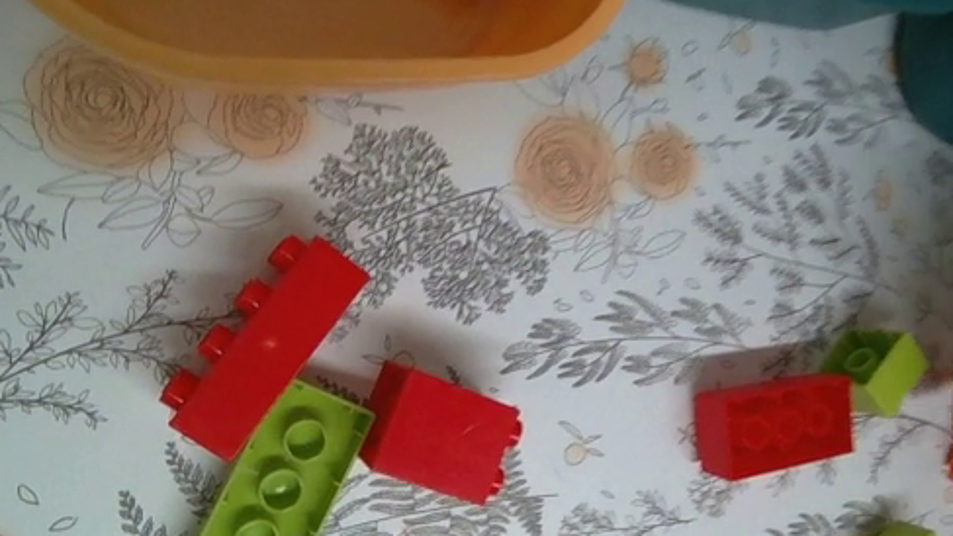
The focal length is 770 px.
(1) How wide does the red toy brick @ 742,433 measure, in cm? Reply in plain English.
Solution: roughly 3.4 cm
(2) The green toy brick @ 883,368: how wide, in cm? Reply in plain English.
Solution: About 3.5 cm, judging by the image.
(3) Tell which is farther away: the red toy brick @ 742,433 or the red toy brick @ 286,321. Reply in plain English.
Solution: Farther: the red toy brick @ 742,433
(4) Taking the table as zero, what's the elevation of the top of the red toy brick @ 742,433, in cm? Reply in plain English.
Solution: Its top is 2.2 cm up.
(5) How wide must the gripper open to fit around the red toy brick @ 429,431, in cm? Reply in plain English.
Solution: About 4.1 cm, judging by the image.
